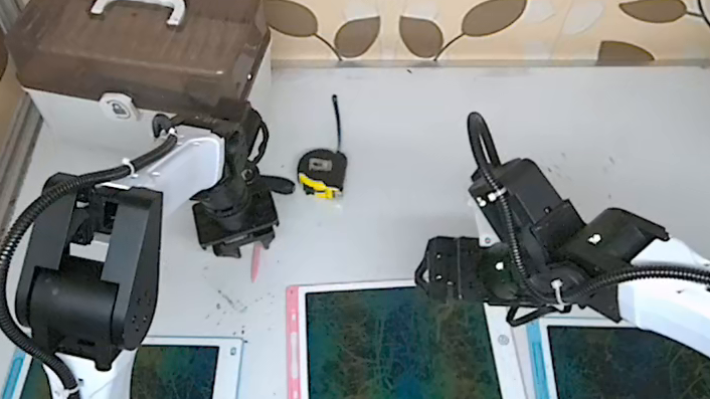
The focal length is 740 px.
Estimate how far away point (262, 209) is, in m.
0.930
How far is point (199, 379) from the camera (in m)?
0.901
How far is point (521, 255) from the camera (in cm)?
64.3
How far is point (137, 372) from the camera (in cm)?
90.5
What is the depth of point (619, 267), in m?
0.571
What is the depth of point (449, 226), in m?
1.043
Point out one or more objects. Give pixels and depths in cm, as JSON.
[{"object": "yellow black tape measure", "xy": [322, 174], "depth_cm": 107.1}]
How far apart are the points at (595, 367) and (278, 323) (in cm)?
39.7
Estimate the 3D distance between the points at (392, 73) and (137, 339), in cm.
74.6
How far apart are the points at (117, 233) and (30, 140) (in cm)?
67.7
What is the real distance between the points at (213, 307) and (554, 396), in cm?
43.8
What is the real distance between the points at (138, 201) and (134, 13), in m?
0.498
